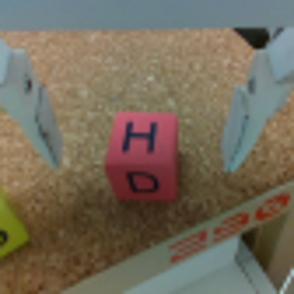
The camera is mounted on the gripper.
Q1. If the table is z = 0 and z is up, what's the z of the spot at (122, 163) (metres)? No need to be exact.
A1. 0.04 m

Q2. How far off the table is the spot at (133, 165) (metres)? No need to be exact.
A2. 0.03 m

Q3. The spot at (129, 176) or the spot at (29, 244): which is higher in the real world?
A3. the spot at (129, 176)

